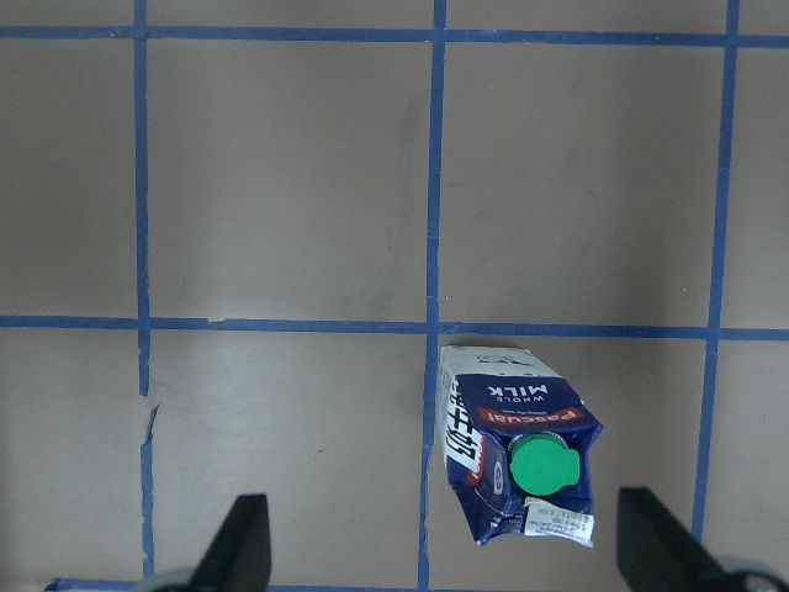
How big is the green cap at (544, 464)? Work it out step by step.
Physical size ≈ 3.5 cm
Edges: (511, 464), (578, 464)
Apparent size = 578 − 511 = 67 px
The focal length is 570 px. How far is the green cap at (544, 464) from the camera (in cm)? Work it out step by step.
Depth = focal length × physical size ÷ apparent size = 570 × 3.5 ÷ 67 = 29.8 cm
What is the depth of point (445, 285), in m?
0.479
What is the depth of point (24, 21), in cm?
46.1
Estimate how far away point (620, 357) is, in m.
0.484
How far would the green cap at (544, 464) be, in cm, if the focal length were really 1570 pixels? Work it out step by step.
Depth = focal length × physical size ÷ apparent size = 1570 × 3.5 ÷ 67 = 82.0 cm
